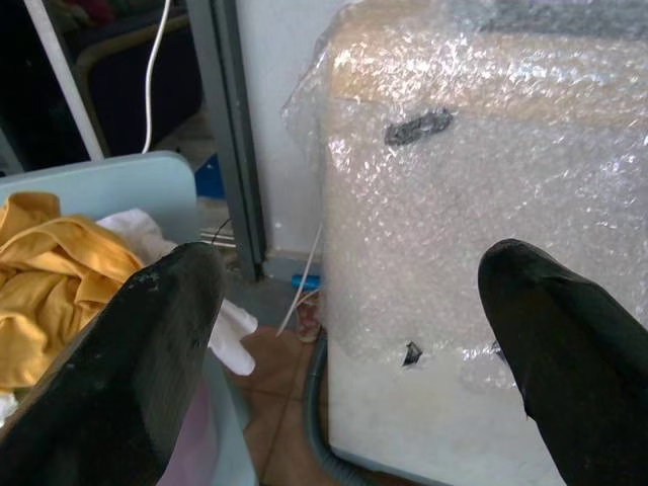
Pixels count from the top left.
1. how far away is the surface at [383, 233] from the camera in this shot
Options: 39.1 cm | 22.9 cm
39.1 cm
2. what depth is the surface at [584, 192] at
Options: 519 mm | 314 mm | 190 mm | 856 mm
314 mm
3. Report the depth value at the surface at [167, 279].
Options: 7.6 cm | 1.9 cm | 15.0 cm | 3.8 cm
7.6 cm
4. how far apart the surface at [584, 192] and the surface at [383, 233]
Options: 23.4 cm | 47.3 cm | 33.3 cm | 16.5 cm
16.5 cm
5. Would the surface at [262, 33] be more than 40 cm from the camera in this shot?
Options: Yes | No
Yes
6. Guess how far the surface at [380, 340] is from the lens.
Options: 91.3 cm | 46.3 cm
46.3 cm
